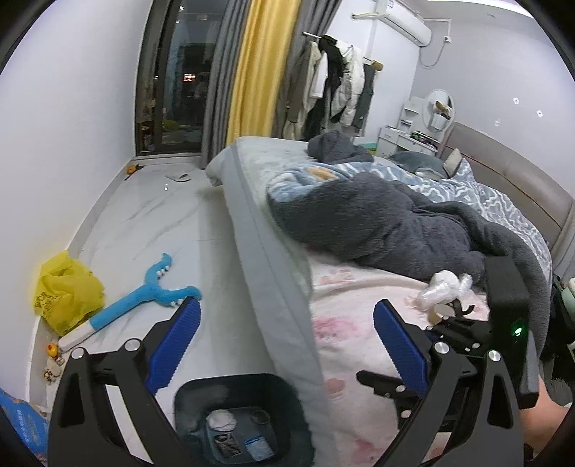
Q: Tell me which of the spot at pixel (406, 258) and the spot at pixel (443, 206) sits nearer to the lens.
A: spot at pixel (406, 258)
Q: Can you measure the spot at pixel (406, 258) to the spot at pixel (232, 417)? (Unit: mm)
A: 585
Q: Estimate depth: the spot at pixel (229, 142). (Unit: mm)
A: 1710
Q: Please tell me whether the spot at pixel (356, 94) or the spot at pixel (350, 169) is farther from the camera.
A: spot at pixel (356, 94)
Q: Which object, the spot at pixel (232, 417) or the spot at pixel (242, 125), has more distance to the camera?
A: spot at pixel (242, 125)
